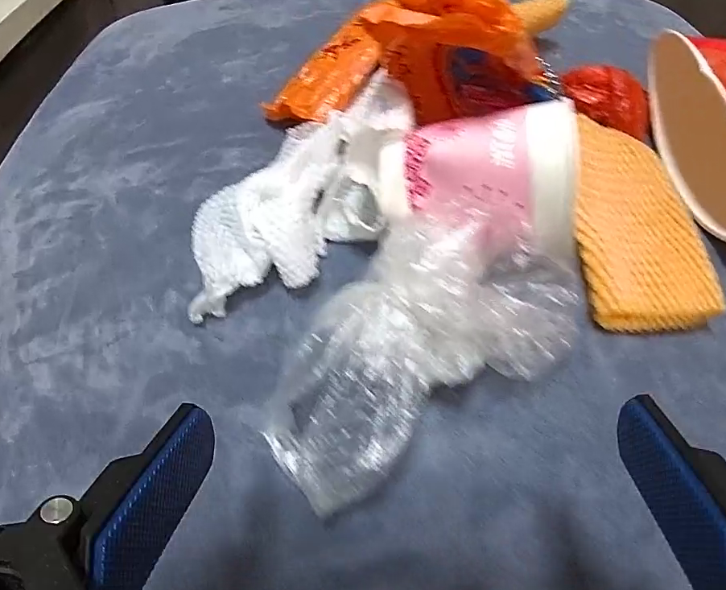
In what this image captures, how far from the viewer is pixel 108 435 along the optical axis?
194 millimetres

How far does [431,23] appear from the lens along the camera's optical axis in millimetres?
171

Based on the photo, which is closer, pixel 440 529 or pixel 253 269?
pixel 440 529

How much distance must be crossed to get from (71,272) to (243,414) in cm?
14.1

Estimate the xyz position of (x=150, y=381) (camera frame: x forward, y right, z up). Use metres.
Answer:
(0.209, -0.097, -0.040)

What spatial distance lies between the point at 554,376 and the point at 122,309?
0.209m

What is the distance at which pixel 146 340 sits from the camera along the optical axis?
22.1cm

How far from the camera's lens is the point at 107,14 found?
0.668 meters

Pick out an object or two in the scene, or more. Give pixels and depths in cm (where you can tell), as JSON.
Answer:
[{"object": "yellow-orange ribbed foam sleeve", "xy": [638, 237], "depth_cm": 22.6}, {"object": "crumpled clear plastic bag", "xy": [410, 354]}, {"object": "red crumpled wrapper", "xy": [608, 96], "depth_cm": 26.9}, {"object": "pink paper cup", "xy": [481, 173], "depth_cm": 19.4}]

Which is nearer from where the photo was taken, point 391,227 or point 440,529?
point 440,529

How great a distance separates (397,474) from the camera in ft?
0.596

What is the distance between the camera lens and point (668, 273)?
20.6 cm

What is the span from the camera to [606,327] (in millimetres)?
205

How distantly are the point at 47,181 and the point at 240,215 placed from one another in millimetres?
197

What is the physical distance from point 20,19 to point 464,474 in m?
0.660

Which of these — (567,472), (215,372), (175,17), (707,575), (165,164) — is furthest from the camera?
(175,17)

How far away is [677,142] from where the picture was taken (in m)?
0.259

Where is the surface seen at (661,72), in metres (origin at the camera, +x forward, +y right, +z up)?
(0.262, 0.198, 0.147)
